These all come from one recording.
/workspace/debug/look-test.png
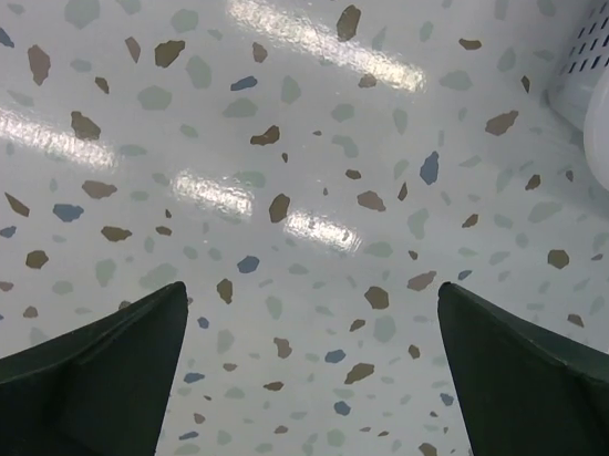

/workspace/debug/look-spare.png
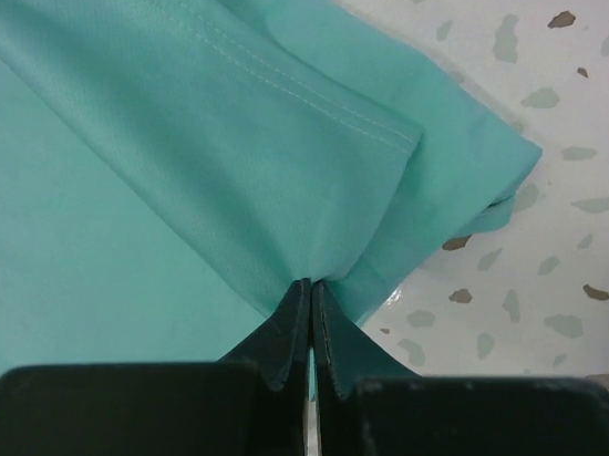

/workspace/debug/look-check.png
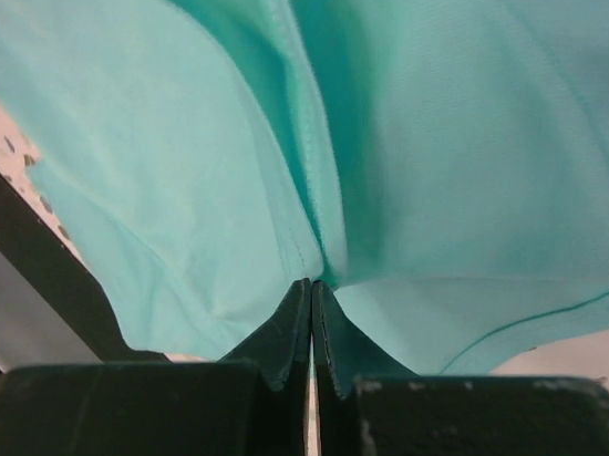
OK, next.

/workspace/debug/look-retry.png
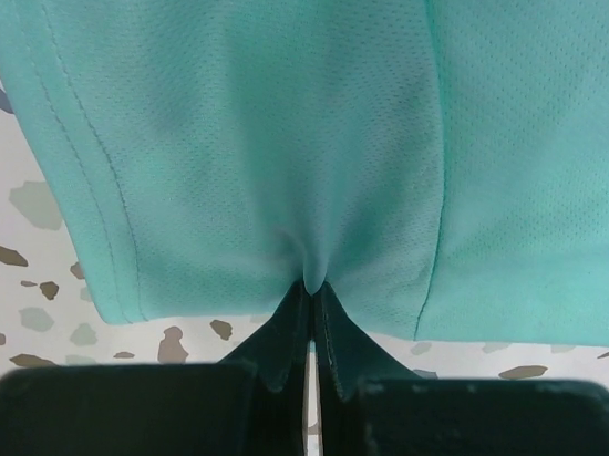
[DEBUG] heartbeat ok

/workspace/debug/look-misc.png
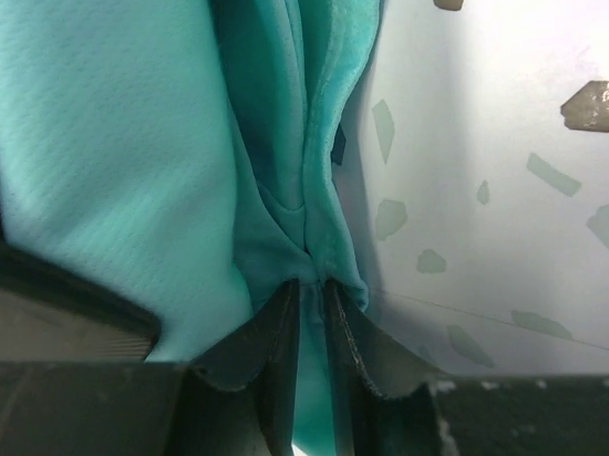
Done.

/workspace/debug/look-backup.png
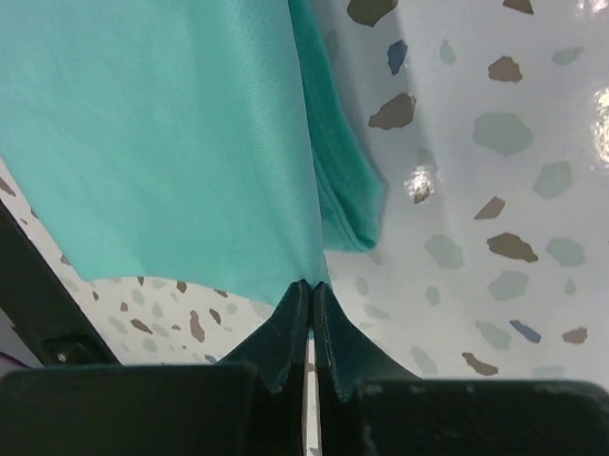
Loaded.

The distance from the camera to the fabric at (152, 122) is 21.4 cm.
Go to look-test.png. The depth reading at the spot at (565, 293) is 32.5 cm.
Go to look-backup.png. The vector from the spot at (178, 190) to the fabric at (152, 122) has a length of 3.6 cm.
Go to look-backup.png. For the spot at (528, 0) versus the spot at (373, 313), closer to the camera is the spot at (528, 0).
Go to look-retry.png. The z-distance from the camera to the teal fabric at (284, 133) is 10.8 cm.
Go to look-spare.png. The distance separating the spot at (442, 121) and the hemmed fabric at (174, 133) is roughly 11.1 cm.
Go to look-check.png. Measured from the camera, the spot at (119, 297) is 33.3 cm away.
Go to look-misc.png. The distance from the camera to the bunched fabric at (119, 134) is 7.8 cm.
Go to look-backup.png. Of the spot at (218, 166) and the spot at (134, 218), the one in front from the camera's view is the spot at (218, 166).
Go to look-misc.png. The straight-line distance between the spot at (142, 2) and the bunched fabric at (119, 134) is 2.4 cm.
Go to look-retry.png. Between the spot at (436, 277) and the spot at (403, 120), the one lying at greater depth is the spot at (436, 277).
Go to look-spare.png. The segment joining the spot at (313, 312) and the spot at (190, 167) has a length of 9.1 cm.
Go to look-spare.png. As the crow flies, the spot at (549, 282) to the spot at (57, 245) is 25.9 cm.
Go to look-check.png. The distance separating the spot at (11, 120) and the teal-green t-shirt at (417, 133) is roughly 27.2 cm.
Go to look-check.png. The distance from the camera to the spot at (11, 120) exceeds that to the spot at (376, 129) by 13.7 cm.
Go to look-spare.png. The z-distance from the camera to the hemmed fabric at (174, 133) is 18.0 cm.
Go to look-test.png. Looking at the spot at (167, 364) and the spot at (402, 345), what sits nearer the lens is the spot at (167, 364).
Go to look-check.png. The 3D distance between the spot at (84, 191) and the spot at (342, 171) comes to 17.9 cm.
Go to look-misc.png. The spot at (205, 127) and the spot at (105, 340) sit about 4.7 cm from each other.
